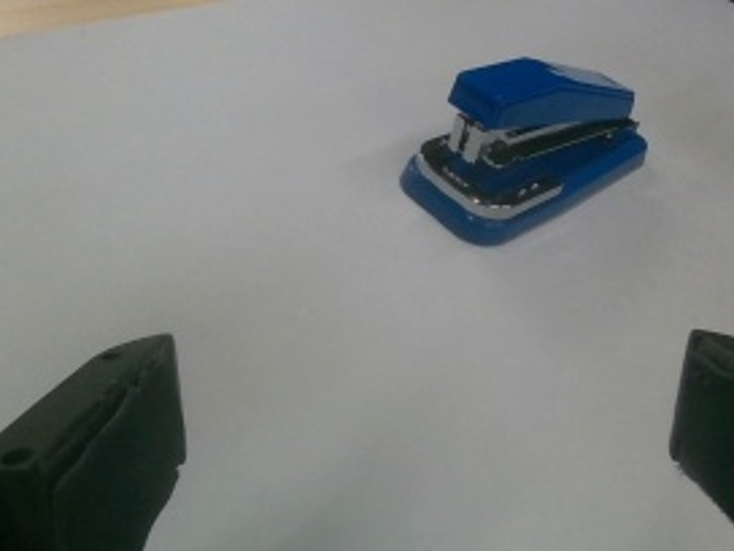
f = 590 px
From one end to the other, the stapler located at (543, 141) is roughly 10.4 cm.
The distance from the camera to the stapler located at (543, 141) is 25.2 cm.
